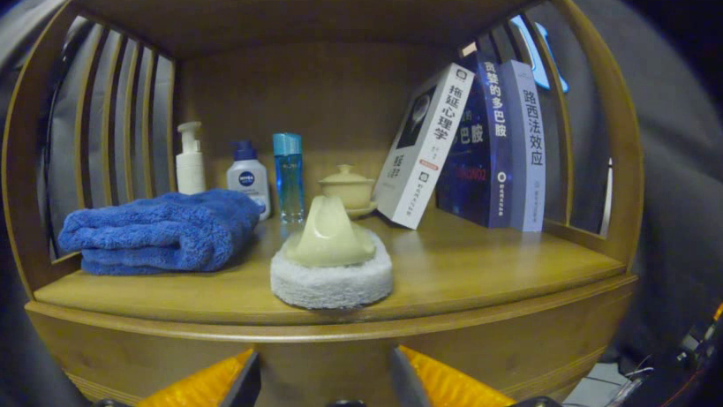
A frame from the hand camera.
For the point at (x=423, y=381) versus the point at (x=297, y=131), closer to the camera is the point at (x=423, y=381).
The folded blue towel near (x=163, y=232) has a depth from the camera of 0.176 metres.
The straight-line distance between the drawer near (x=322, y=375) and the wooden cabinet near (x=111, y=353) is 0.149 metres.
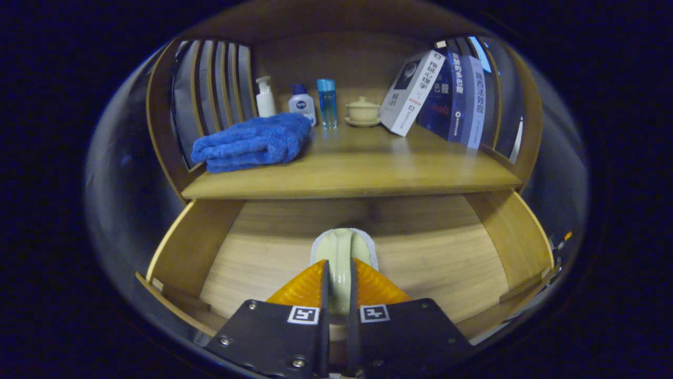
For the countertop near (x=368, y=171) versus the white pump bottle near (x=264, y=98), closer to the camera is the countertop.
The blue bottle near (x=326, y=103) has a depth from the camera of 0.335 metres.
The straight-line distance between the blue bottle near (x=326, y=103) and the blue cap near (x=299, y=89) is 0.083 metres.
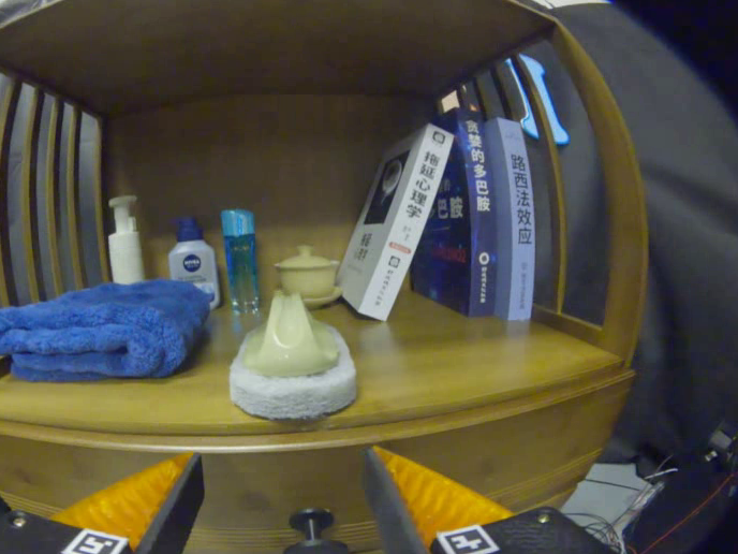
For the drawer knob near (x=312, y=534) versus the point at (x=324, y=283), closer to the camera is the drawer knob near (x=312, y=534).
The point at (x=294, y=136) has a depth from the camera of 0.491 metres.
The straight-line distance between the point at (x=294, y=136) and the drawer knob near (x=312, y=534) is 0.543 metres.
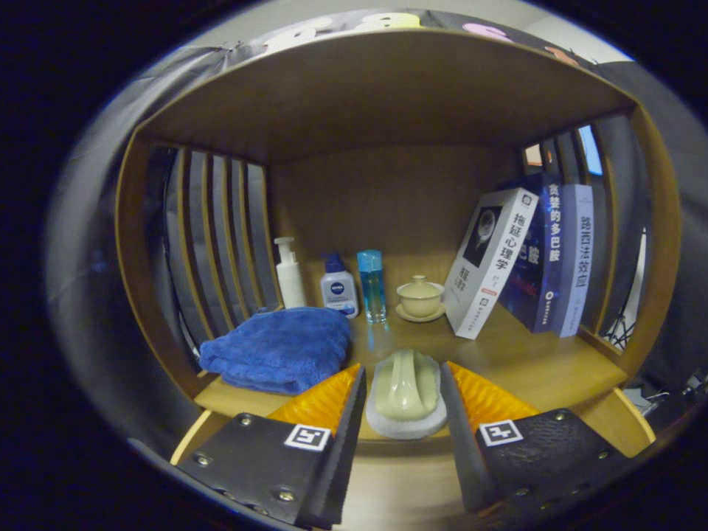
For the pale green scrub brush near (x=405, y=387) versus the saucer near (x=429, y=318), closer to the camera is the pale green scrub brush.
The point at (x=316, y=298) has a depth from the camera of 0.523 metres.
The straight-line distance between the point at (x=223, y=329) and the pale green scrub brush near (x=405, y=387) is 0.280 metres.
